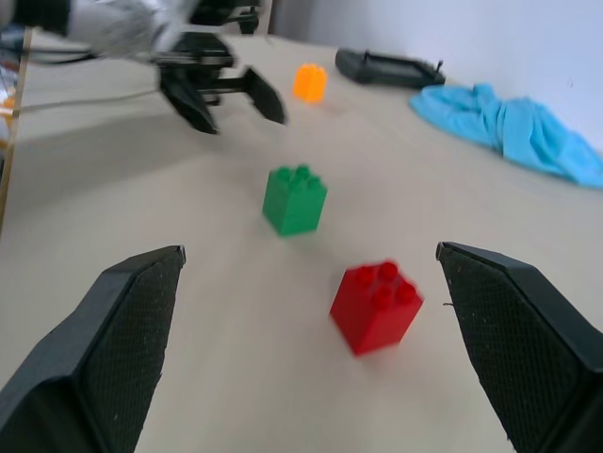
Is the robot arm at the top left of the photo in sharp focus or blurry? The robot arm at the top left is blurry.
What's the z-distance of the spot at pixel (406, 109) from the camera? Round it. 24 inches
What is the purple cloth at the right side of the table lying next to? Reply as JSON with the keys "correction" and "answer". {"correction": "The cloth is light blue, not purple.", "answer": "It is lying next to a dark, elongated object."}
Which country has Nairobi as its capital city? Nairobi is the capital of Kenya.
In the actual world, the spot at pixel (520, 349) is how far from the red cube at (375, 304)? Round it. 5 inches
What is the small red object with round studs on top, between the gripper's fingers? It is a red toy building block.
Which is farther from the spot the photo was taken from, the red cube at (375, 304) or the spot at pixel (203, 277)? The spot at pixel (203, 277)
What distance separates the spot at pixel (275, 109) from the spot at pixel (360, 276)? Round it. 9 inches
